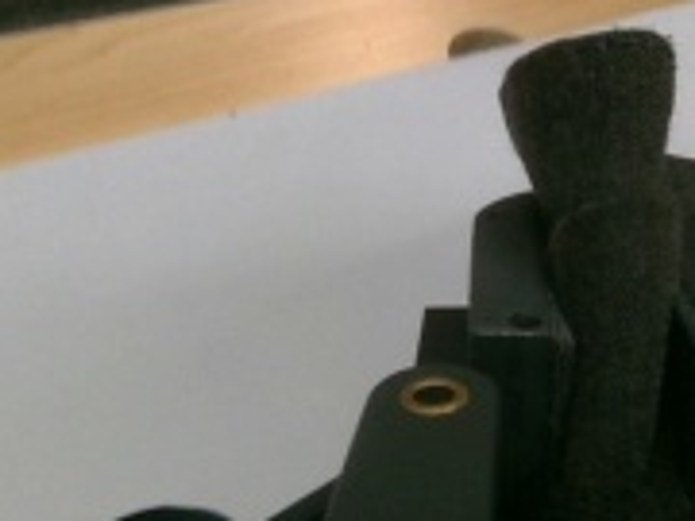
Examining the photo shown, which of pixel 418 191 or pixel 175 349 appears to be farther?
pixel 418 191

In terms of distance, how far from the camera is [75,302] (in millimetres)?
287

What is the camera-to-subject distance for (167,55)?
0.391 meters

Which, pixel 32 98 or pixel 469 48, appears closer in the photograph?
pixel 32 98

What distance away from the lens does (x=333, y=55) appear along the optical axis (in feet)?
1.328

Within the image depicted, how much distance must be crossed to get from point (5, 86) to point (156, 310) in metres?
0.143

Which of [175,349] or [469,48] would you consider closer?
[175,349]

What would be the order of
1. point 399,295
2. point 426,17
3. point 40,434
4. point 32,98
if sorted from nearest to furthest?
point 40,434 < point 399,295 < point 32,98 < point 426,17

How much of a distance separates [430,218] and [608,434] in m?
0.237

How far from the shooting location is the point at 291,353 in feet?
0.921

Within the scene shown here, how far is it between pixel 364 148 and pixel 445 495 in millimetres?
285

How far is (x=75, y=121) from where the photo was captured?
1.184ft

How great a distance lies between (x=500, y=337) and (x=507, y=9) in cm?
39.5

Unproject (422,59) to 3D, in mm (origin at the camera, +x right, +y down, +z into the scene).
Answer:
(38, -99, 411)

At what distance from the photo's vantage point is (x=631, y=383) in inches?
3.46

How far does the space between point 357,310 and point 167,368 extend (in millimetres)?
63

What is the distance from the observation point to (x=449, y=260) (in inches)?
12.22

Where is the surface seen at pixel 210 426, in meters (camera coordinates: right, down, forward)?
(-0.039, 0.049, 0.264)

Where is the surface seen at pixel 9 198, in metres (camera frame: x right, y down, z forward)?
(-0.112, -0.022, 0.310)

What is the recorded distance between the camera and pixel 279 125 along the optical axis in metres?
0.345

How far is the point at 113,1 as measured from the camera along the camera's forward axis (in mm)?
1344

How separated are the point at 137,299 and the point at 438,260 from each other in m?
0.103

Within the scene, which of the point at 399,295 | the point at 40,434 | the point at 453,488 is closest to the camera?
the point at 453,488
